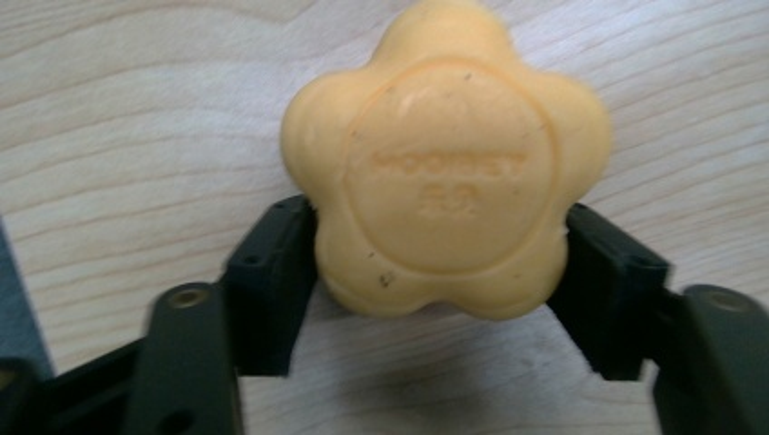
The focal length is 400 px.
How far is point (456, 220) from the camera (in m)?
0.064
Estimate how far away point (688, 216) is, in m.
0.103
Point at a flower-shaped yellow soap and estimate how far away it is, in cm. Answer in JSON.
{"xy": [447, 144], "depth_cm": 6.1}
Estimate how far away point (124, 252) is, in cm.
11.2
